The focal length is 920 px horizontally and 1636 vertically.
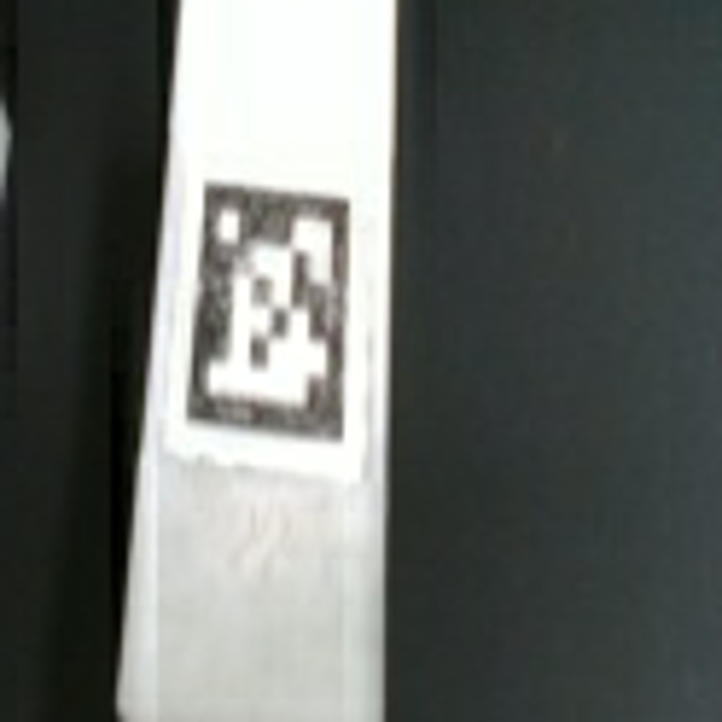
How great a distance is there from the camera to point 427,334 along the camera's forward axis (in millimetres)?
150

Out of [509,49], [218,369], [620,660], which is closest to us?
[218,369]

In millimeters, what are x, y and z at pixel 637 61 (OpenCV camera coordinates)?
(47, -29, 166)

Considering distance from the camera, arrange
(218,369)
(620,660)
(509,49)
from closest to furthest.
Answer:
(218,369) < (620,660) < (509,49)

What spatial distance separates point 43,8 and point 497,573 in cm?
9.6

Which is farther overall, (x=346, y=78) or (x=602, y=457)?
(x=602, y=457)

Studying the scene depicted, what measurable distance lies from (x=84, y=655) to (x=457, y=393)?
62 mm

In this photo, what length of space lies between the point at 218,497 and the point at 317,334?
0.02 m

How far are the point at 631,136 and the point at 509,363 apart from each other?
33 mm

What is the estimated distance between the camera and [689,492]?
0.15 m

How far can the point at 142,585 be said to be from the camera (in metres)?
0.10

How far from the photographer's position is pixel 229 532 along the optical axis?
0.11 meters

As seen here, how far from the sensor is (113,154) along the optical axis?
0.506 feet

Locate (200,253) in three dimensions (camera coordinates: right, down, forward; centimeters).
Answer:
(-2.0, -0.8, 11.6)

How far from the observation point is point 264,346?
11.3cm

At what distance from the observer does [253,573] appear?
4.17 inches

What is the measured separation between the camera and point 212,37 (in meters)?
0.12

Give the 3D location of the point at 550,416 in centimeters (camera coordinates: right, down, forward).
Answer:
(2.9, 0.5, 14.9)

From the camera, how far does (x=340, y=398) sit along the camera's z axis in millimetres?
112

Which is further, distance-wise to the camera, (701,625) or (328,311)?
(701,625)

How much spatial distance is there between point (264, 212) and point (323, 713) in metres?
0.04

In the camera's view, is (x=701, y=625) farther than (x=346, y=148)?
Yes
